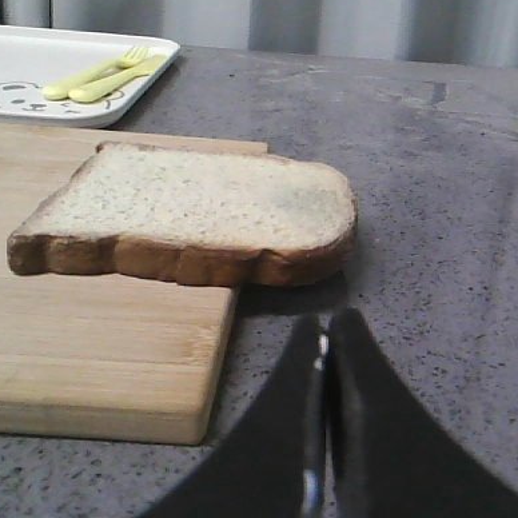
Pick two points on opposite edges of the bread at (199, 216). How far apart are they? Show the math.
Actual span: about 13.7 cm
Endpoints: (39, 206), (356, 226)
Span in pixels = sqrt((356 - 39)^2 + (226 - 206)^2) = 318 px
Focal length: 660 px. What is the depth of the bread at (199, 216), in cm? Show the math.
Distance from the camera = focal length * actual span / span in pixels = 660 * 13.7 / 318 = 28.4 cm
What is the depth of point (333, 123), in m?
0.520
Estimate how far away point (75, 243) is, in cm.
26.0
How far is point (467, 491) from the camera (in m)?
0.063
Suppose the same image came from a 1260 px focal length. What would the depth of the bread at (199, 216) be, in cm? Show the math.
Distance from the camera = focal length * actual span / span in pixels = 1260 * 13.7 / 318 = 54.3 cm
